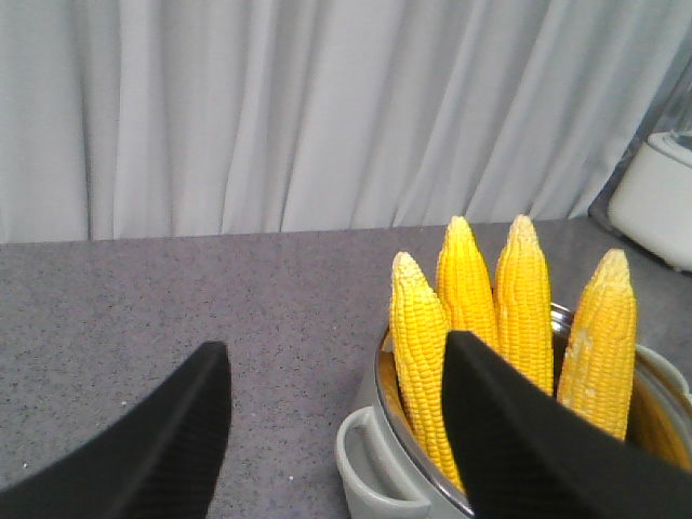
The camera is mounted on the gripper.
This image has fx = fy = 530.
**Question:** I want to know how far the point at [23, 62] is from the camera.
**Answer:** That's 52.8 cm.

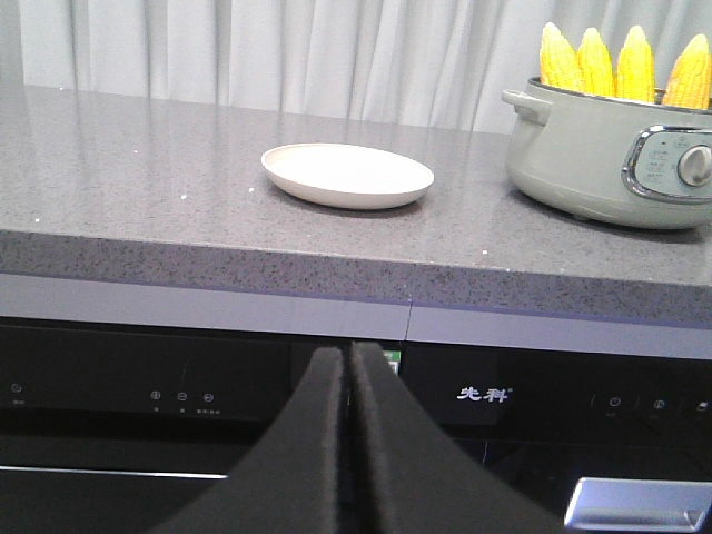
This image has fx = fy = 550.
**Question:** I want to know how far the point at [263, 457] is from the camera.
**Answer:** That's 7.6 cm.

